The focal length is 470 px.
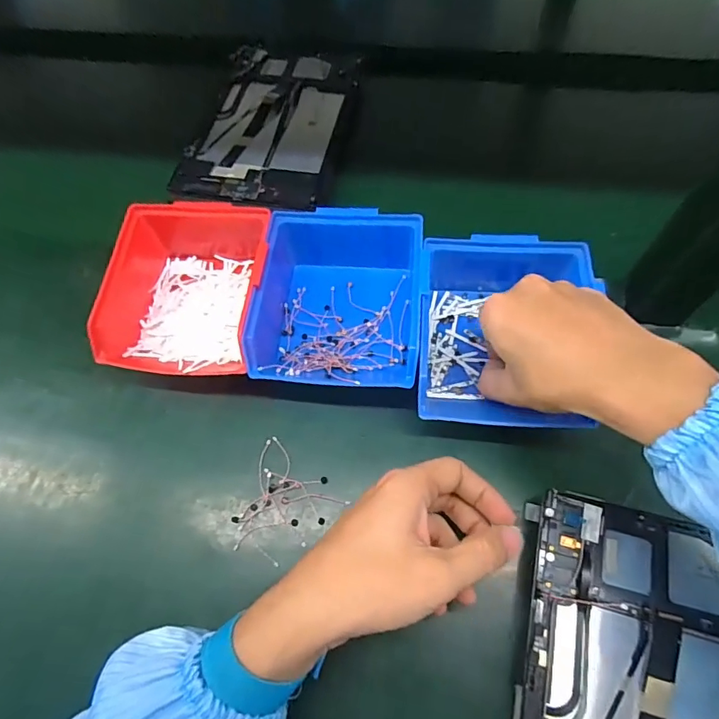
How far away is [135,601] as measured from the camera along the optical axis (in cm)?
32.0

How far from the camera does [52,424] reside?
374 mm

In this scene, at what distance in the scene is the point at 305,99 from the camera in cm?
51.3

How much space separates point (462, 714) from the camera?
28.2cm

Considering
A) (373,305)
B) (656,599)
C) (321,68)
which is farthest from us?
(321,68)

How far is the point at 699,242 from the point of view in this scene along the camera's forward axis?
29.2cm

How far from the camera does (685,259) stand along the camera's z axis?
30.9 cm

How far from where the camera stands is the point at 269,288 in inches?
14.16

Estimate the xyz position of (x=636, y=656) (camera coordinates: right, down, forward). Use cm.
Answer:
(15.7, 16.8, 26.4)

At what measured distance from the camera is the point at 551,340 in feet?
0.874

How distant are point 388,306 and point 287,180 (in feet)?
0.557

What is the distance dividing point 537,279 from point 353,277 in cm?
16.9

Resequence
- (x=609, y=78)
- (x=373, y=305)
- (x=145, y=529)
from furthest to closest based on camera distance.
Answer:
(x=609, y=78) → (x=373, y=305) → (x=145, y=529)

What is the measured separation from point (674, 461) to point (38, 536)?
403 mm

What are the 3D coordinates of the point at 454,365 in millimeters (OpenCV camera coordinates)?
(77, 5, 375)

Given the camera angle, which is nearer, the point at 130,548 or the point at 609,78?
the point at 130,548

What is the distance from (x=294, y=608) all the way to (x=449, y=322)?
0.250 meters

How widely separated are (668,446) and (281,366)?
0.247 meters

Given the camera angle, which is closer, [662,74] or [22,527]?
[22,527]

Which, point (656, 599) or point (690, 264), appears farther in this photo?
point (690, 264)

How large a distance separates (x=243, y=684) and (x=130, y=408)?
0.766 feet

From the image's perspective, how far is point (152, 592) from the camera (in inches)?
12.67

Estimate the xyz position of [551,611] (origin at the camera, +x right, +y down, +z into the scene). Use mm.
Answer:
(114, 149, 276)
